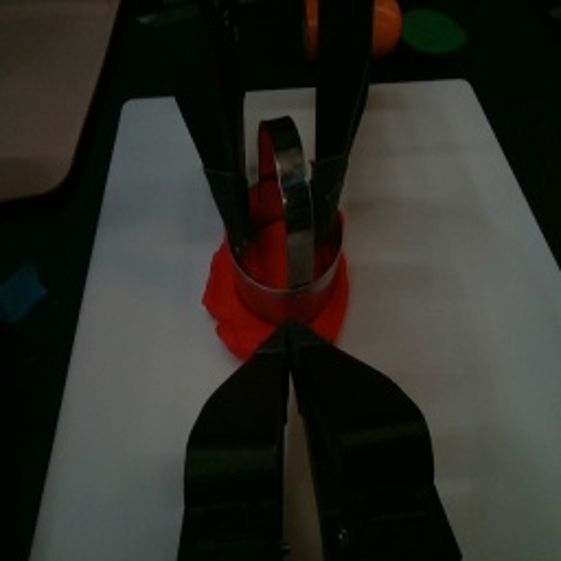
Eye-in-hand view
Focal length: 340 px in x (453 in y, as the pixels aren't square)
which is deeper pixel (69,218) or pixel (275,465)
pixel (69,218)

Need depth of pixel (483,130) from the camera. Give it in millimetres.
240

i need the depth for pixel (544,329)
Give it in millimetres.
177

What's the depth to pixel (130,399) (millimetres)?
165

